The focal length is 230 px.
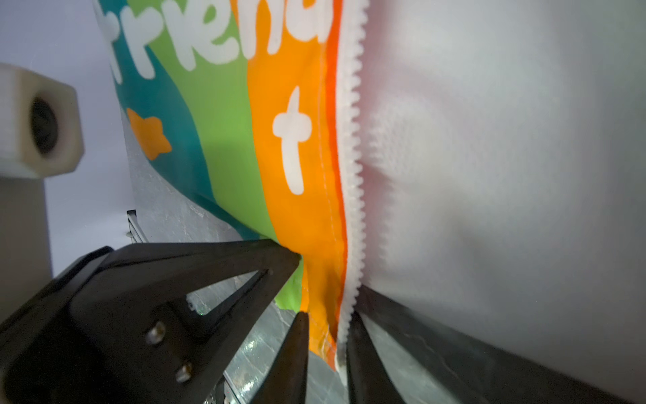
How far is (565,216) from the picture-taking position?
54 mm

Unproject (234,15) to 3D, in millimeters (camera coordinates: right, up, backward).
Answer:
(-32, 58, -78)

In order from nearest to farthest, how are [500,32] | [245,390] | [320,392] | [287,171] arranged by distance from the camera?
1. [500,32]
2. [287,171]
3. [320,392]
4. [245,390]

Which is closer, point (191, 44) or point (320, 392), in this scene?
point (191, 44)

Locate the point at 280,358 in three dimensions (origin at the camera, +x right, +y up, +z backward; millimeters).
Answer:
(-14, -46, -67)

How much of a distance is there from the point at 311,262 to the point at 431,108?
0.239 ft

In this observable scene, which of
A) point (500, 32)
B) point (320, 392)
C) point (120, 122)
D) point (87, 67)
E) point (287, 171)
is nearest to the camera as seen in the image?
point (500, 32)

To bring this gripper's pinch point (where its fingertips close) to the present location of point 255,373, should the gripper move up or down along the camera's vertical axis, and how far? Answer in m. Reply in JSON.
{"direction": "down", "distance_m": 0.095}

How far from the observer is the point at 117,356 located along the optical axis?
7.9 centimetres

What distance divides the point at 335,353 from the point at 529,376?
0.222ft

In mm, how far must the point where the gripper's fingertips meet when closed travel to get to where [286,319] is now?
64

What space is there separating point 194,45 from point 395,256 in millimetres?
109

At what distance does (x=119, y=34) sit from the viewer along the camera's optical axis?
0.099 m

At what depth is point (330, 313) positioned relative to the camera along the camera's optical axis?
0.096m

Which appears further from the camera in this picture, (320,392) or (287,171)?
(320,392)

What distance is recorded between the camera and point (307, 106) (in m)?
0.068

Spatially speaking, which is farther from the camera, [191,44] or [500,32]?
[191,44]

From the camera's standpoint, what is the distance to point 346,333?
0.297ft

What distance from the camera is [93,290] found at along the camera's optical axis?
0.256ft

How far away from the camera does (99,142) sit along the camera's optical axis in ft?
1.315

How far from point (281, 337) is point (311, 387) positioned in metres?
0.033

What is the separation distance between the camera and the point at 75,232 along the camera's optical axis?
0.426m

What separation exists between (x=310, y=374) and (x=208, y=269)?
0.097m

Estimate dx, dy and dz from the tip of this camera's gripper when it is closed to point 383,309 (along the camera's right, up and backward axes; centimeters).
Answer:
(2.5, 0.5, -0.1)

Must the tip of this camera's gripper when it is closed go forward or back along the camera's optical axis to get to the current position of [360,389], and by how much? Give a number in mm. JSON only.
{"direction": "back", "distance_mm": 36}

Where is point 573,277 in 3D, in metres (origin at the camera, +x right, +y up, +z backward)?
(0.061, -0.019, -0.056)

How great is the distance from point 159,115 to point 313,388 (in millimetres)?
167
